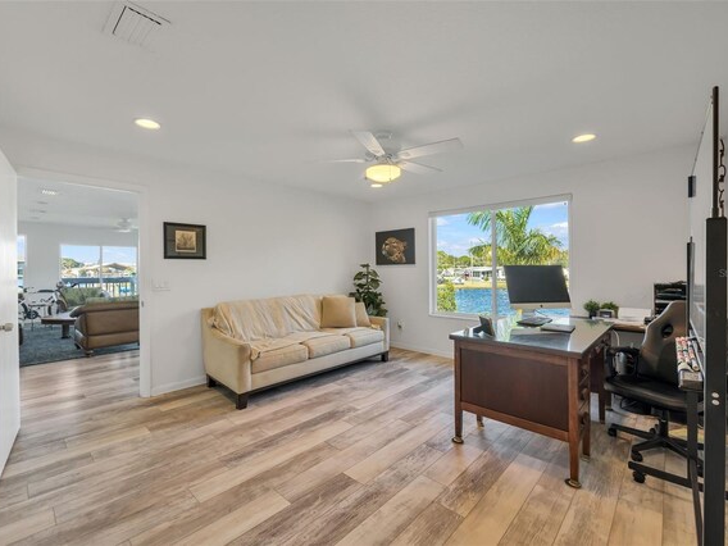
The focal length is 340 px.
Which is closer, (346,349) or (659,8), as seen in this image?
(659,8)

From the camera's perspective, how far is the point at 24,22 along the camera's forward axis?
5.19ft

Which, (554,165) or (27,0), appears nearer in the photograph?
(27,0)

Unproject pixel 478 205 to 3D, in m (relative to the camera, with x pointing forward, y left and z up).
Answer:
(4.66, -1.53, 0.90)

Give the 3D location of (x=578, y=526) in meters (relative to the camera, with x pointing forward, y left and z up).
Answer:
(1.74, -1.06, -1.26)

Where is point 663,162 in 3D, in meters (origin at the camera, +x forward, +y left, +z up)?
(3.41, -2.89, 1.07)

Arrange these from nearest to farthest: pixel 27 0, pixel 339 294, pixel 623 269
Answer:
pixel 27 0, pixel 623 269, pixel 339 294

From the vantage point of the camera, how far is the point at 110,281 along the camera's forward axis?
962cm

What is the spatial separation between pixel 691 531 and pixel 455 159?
10.4 ft

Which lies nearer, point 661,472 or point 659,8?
point 659,8

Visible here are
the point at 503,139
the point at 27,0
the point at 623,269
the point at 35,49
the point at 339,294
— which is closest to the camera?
the point at 27,0

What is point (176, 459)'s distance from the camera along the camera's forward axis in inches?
91.6

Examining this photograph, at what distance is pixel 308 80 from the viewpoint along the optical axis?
209 centimetres

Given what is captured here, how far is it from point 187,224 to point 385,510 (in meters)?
3.34

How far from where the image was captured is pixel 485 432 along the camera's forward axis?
2.73m

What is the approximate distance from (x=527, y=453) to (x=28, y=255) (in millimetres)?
11331

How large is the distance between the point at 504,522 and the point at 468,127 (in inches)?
105

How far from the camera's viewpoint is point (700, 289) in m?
1.57

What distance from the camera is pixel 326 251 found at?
17.3 feet

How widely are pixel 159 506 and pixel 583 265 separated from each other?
4.33 m

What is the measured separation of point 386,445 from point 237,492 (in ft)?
3.43

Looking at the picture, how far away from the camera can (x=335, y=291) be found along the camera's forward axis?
5400mm

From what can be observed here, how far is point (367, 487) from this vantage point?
80.3 inches
